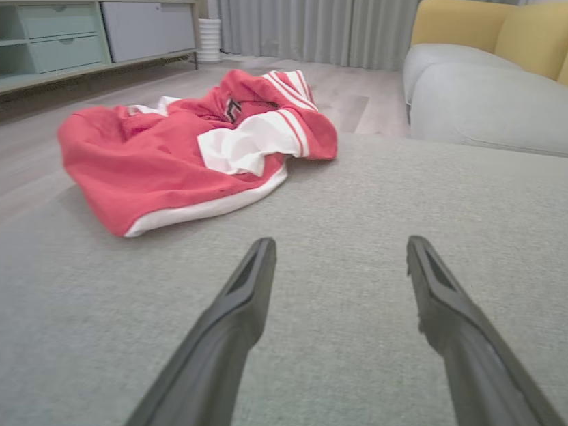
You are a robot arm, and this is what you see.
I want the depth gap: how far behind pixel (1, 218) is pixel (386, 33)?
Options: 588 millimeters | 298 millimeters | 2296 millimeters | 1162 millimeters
2296 millimeters
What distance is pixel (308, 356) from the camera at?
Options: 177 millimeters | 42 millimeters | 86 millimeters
177 millimeters
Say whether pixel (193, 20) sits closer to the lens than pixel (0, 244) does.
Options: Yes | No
No
